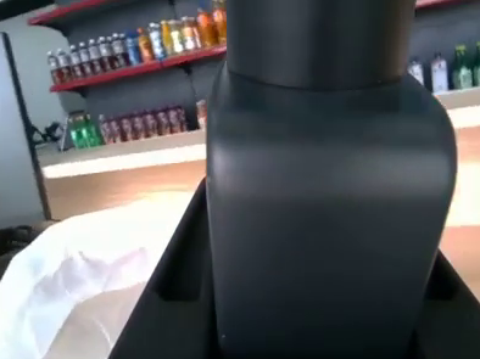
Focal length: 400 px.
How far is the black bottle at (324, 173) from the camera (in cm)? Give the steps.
Actual span ≈ 3.5 cm
Edges: (208, 173), (455, 173)
Apparent span = 455 - 208 = 247 px
Depth = focal length · actual span / apparent span = 400 · 3.5 / 247 = 5.7 cm
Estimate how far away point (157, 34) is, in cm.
229.6
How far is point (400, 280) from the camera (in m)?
0.063
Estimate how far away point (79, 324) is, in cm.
45.6
